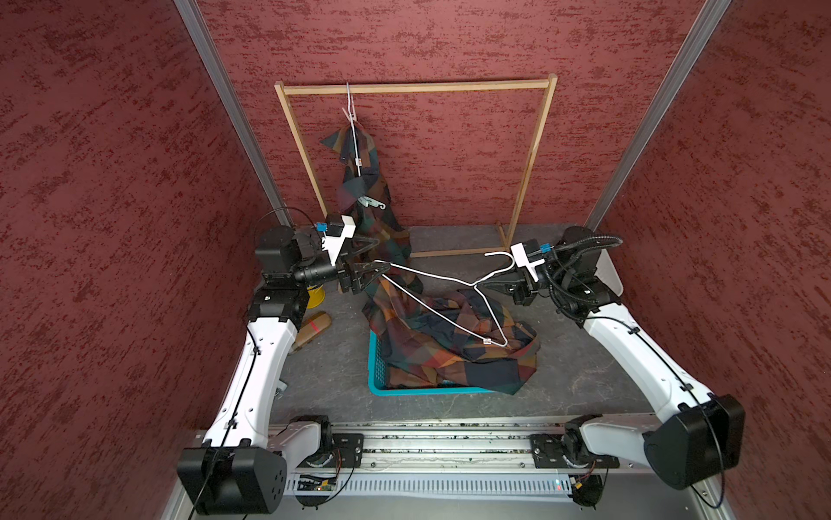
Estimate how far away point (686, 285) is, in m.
0.807
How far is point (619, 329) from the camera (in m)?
0.503
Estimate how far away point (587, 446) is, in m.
0.635
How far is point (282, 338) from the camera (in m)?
0.483
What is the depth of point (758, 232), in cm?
63.4
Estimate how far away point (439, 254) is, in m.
1.120
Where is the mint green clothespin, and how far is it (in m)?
(365, 201), 0.701 m
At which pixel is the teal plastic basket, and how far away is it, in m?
(378, 371), 0.809 m
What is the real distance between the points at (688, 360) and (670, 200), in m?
0.427
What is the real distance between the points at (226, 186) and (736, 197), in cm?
125.4
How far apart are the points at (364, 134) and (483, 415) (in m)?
0.777
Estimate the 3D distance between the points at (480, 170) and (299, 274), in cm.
71.1
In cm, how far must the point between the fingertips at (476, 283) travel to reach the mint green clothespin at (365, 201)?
30.5
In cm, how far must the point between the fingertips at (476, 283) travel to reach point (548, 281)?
13.6
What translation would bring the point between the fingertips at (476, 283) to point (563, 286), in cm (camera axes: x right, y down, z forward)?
15.5, 0.2, -3.9
